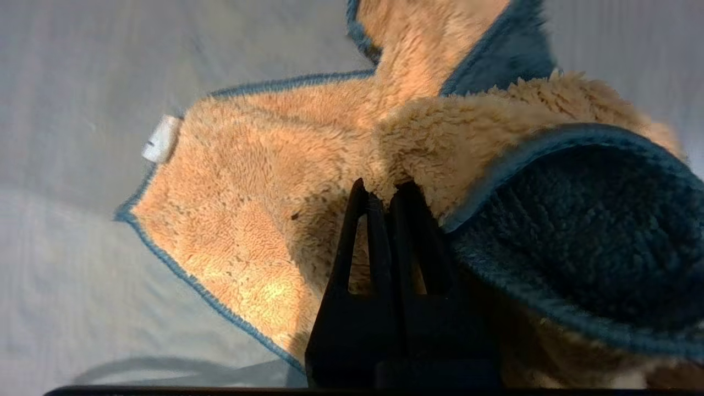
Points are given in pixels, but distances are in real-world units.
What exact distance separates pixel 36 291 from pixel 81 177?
58 mm

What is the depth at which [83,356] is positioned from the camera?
0.561 feet

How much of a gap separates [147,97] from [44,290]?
11.0 cm

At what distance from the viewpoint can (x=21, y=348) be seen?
0.582ft

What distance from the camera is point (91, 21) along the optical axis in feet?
0.659

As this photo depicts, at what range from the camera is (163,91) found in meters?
0.200

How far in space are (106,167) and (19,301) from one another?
0.249 ft

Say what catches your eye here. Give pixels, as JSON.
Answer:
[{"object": "cloth", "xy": [264, 187]}]

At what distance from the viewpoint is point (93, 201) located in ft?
0.596

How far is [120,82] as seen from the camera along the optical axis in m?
0.199

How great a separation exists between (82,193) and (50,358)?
8.1 cm

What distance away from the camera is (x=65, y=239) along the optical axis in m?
0.170

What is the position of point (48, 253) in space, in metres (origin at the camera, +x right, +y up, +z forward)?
(-0.144, -0.023, 0.171)

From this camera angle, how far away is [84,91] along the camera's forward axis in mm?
196

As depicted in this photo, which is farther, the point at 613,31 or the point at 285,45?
the point at 285,45

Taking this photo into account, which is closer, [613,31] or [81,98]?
[613,31]

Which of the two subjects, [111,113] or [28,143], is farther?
[111,113]

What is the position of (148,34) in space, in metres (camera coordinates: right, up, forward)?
(-0.114, 0.096, 0.201)
